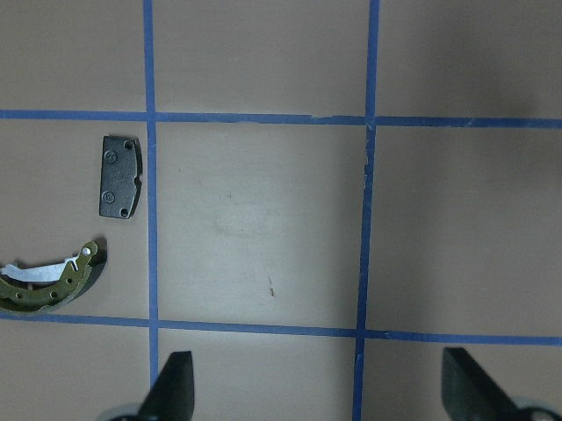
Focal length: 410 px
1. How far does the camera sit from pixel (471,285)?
Pixel (471,285) is at a depth of 454 mm.
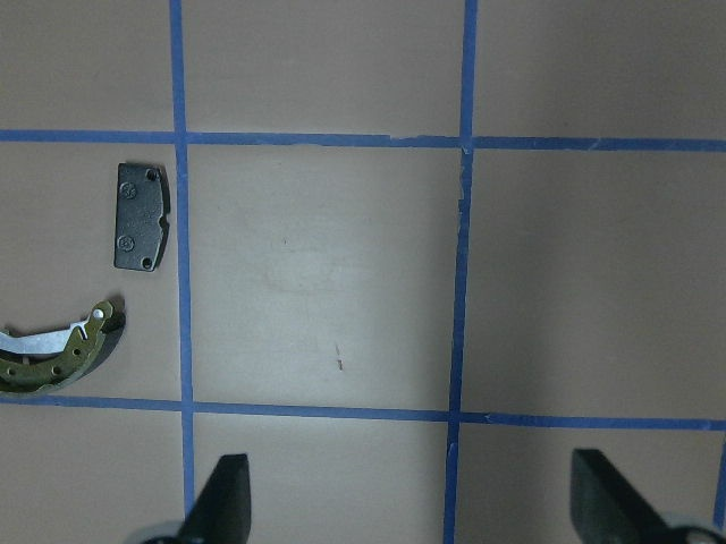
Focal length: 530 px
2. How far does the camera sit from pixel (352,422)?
Pixel (352,422) is at a depth of 472 mm.
